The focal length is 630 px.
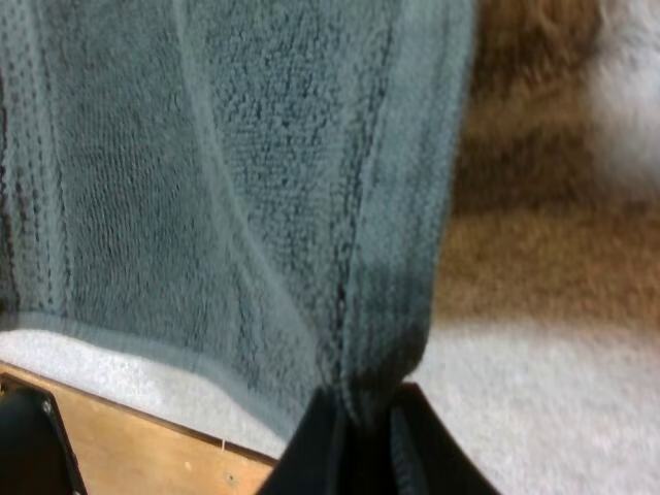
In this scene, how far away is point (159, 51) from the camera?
9.14 inches

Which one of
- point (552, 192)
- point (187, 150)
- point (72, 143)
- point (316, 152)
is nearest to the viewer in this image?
point (552, 192)

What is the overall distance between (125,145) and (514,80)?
0.174m

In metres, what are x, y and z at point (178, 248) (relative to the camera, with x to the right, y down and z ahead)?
(-0.068, -0.004, 0.271)

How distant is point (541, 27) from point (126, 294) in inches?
8.89

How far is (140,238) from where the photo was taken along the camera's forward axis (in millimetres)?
283

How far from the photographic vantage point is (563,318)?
170 millimetres

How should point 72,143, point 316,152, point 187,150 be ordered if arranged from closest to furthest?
point 316,152, point 187,150, point 72,143

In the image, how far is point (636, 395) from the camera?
16.4cm

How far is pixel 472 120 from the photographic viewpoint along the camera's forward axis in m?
0.164

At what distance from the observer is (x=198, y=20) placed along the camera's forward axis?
209 millimetres

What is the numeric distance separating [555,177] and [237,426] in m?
0.196

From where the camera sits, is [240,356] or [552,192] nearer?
[552,192]

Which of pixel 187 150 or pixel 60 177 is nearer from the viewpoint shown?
pixel 187 150

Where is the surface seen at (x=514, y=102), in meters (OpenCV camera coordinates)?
(0.044, -0.039, 0.158)

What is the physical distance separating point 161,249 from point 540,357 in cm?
17.1

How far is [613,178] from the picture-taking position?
14.9 cm

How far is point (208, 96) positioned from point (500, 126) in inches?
4.13

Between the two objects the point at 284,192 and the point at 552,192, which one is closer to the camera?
the point at 552,192

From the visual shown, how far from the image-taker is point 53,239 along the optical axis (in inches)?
12.83

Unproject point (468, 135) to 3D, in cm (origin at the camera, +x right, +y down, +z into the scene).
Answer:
(3.5, -3.2, 16.7)

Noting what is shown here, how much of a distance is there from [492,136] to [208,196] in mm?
120

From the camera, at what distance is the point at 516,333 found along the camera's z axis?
18.1cm
